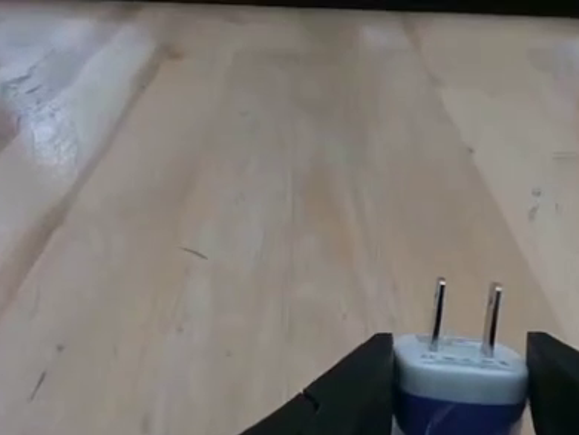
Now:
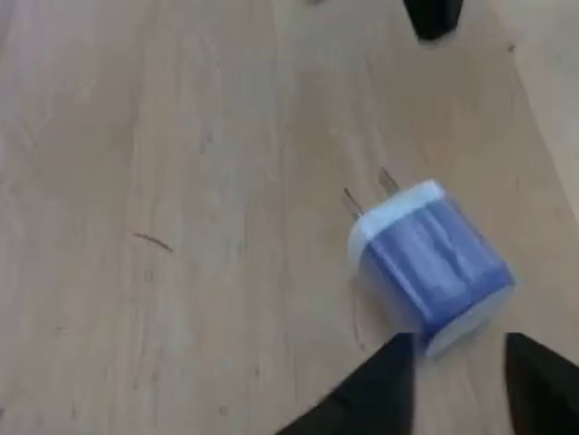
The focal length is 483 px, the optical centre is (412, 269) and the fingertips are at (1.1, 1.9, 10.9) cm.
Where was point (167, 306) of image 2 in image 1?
[196, 289]
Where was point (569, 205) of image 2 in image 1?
[514, 238]
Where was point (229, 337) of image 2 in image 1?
[241, 308]
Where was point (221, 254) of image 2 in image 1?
[242, 260]
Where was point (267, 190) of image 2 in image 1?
[281, 224]
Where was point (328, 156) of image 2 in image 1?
[329, 206]
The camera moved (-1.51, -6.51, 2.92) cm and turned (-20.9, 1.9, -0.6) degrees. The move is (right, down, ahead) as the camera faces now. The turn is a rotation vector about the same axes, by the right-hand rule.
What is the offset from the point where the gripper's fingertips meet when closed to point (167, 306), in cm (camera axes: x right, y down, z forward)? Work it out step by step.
In image 1: (196, 289)
Lens distortion: small
With the camera's turn undone = (196, 289) rotated by (20.9, -1.9, 0.6) degrees = (164, 103)
Parallax in y = 103 − 306 = -203 px
Pixels from centre = 103 − 269 = -166 px
Depth = (focal length × move down − pixels from centre × move ahead) / parallax = (483 × (-6.51) − (-166) × 2.92) / (-203) = (-3144.33 − (-484.72)) / (-203) = -2659.61 / (-203) = 13.1 cm
Right of the camera = (x − centre x) × depth / focal length = (167 − 412) × 13.1 / 483 = -6.6 cm
Down from the camera = (y − centre y) × depth / focal length = (306 − 269) × 13.1 / 483 = 1.0 cm
From the fingertips = (right, down, depth) − fingertips = (-6.6, 1.0, 13.1) − (1.1, 1.9, 10.9) = (-7.7, -0.9, 2.2) cm
Would the fingertips close on that exact spot? no
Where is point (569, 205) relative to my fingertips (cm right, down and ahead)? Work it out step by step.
In image 1: (514, 238)
Lens distortion: small
With the camera's turn undone = (514, 238) rotated by (20.9, -1.9, 0.6) degrees = (508, 50)
Parallax in y = 50 − 205 = -155 px
Pixels from centre = 50 − 269 = -219 px
Depth = (focal length × move down − pixels from centre × move ahead) / parallax = (483 × (-6.51) − (-219) × 2.92) / (-155) = (-3144.33 − (-639.48)) / (-155) = -2504.85 / (-155) = 16.2 cm
Right of the camera = (x − centre x) × depth / focal length = (569 − 412) × 16.2 / 483 = 5.3 cm
Down from the camera = (y − centre y) × depth / focal length = (205 − 269) × 16.2 / 483 = -2.1 cm
From the fingertips = (right, down, depth) − fingertips = (5.3, -2.1, 16.2) − (1.1, 1.9, 10.9) = (4.2, -4.0, 5.3) cm
Would the fingertips close on that exact spot? no
